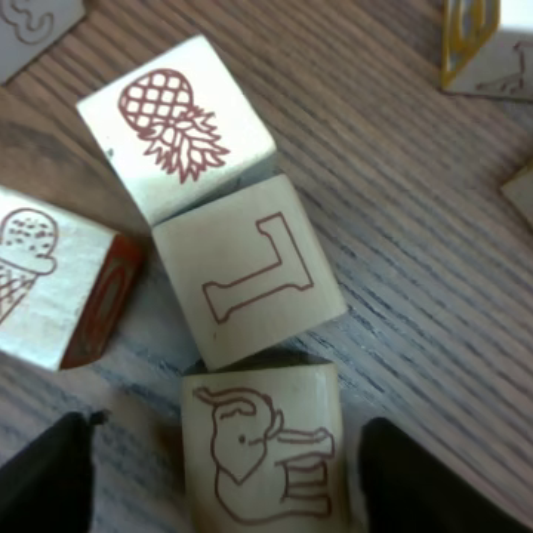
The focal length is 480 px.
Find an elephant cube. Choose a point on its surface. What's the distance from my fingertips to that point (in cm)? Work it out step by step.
Where the fingertips would meet: at (237, 440), depth ~ 9.5 cm
Elephant cube: at (264, 444), depth ~ 8.7 cm
Ahead = object depth - fingertip depth = 8.7 - 9.5 = -0.8 cm
Right of the fingertips ~ 0.5 cm
Down from the fingertips ~ -0.2 cm
Straight-line distance = sqrt(ahead**2 + right**2 + down**2) = sqrt((-0.8)**2 + 0.5**2 + (-0.2)**2) = 1.0 cm
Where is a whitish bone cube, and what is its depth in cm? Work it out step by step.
Position in the image: (178, 131)
Edges: (142, 67), (216, 195)
Size in pixels = sqrt((216 - 142)**2 + (195 - 67)**2) = 148 px
Physical size ~ 3.0 cm
Depth = focal length * physical size / size in pixels = 480 * 3.0 / 148 = 9.7 cm
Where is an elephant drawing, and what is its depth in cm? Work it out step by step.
Position in the image: (270, 483)
Edges: (211, 457), (334, 446)
Size in pixels = sqrt((334 - 211)**2 + (457 - 446)**2) = 123 px
Physical size ~ 2.2 cm
Depth = focal length * physical size / size in pixels = 480 * 2.2 / 123 = 8.6 cm
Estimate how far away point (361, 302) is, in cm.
12.1
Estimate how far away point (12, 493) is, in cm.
6.4
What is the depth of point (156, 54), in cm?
12.9
